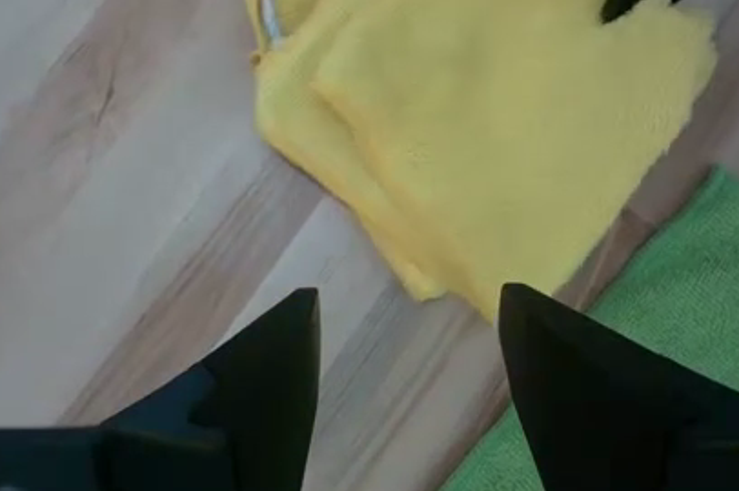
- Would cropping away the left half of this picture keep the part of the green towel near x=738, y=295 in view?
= yes
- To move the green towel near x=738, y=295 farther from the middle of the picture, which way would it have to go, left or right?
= right
